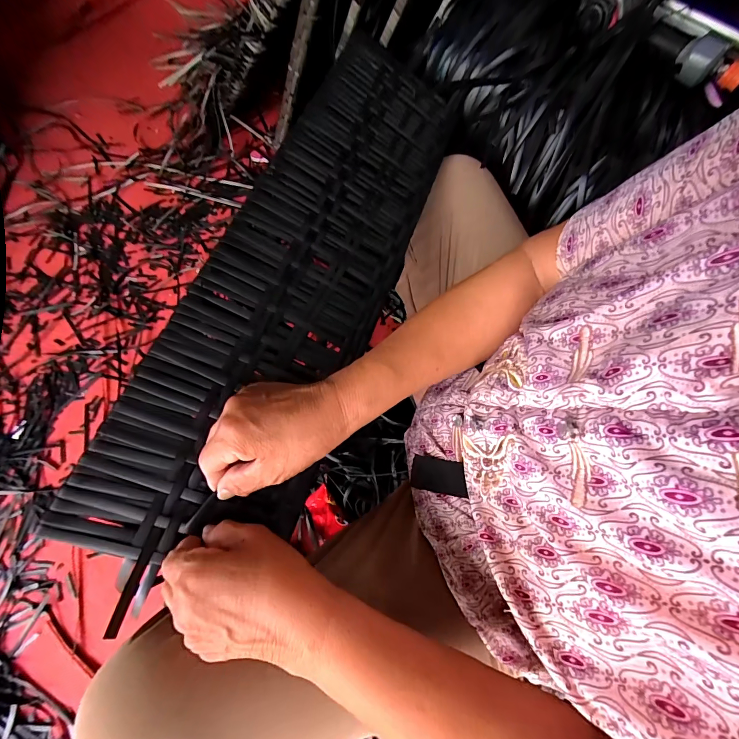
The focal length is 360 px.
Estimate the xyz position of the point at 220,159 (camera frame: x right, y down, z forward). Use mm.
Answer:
(-461, -649, 1101)

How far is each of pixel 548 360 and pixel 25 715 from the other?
3.395 feet

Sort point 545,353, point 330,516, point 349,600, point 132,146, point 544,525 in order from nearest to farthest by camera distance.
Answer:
point 544,525 → point 545,353 → point 349,600 → point 330,516 → point 132,146

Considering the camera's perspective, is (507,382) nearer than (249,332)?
Yes

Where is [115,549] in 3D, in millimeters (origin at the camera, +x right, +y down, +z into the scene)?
(-199, 142, 280)

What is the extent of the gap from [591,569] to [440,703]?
133mm

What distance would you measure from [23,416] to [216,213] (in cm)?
71.1

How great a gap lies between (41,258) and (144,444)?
3.502 ft

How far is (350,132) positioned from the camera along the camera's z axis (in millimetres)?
463

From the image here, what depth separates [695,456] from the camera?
147mm

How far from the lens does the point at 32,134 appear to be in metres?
1.144

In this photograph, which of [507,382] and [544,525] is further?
[507,382]

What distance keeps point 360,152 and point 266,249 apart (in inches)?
7.91

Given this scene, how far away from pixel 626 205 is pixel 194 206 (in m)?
1.134

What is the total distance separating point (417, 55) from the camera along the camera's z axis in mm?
548

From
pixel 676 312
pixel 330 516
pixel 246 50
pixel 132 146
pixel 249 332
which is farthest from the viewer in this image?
pixel 132 146

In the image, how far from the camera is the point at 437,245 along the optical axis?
0.525 m

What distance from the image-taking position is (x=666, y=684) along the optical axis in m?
0.158

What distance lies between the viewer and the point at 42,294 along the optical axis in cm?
96.0

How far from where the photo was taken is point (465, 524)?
315mm

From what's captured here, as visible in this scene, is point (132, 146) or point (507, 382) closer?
point (507, 382)

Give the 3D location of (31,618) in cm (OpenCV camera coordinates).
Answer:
(-64.9, 47.9, 68.5)

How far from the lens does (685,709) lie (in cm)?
14.9
